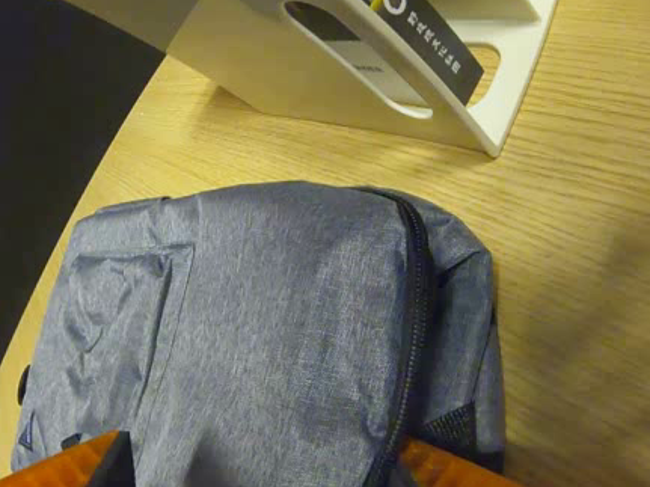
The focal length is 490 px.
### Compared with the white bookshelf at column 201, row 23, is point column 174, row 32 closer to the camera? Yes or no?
no

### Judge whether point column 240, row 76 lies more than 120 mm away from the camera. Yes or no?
yes

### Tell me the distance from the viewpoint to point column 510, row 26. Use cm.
That's 22.4 cm.

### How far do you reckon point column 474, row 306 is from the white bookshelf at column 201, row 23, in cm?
approx 18.4 cm

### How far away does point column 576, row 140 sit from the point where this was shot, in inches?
Estimated at 7.6 in.

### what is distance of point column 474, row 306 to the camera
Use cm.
Around 17.3 cm.

